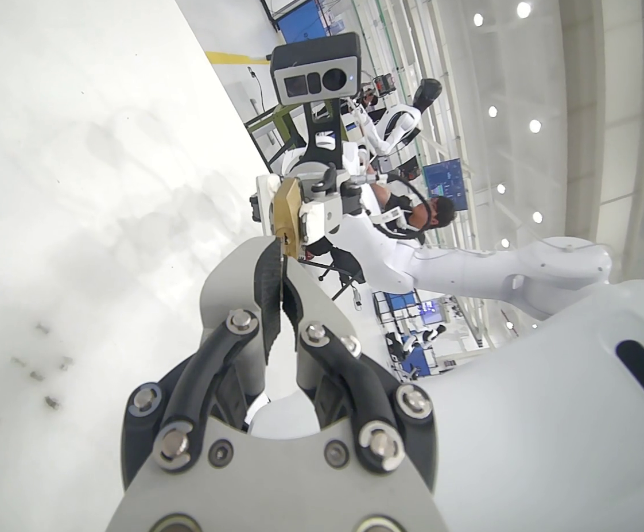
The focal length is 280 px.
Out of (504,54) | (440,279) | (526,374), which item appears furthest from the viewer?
(504,54)

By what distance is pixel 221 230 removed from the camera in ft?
1.270

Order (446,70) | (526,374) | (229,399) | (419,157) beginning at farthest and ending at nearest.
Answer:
1. (419,157)
2. (446,70)
3. (526,374)
4. (229,399)

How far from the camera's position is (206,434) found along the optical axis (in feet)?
0.198

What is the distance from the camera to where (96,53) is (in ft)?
0.801

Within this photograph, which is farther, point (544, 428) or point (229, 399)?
point (544, 428)

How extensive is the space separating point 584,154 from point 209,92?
5.207 m

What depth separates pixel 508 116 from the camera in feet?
14.834

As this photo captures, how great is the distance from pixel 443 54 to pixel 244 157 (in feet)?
17.777

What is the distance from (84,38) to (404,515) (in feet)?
1.393

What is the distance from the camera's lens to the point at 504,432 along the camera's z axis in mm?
294

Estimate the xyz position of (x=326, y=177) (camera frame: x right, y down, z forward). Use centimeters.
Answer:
(0.3, -6.7, 20.8)

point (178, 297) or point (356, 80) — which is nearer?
point (356, 80)

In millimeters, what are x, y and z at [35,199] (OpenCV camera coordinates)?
(-202, -47, 161)

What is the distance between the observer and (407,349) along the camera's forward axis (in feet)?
18.103

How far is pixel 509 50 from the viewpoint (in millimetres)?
3879

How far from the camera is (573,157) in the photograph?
4042 millimetres

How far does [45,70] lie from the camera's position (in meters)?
0.186

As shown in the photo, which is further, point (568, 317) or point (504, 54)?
point (504, 54)

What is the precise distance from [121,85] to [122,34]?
0.089 m

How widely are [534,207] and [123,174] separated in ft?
20.774

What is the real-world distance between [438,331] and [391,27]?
18.160 ft

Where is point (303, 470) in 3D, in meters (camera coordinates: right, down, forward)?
(-0.004, 0.043, 0.057)
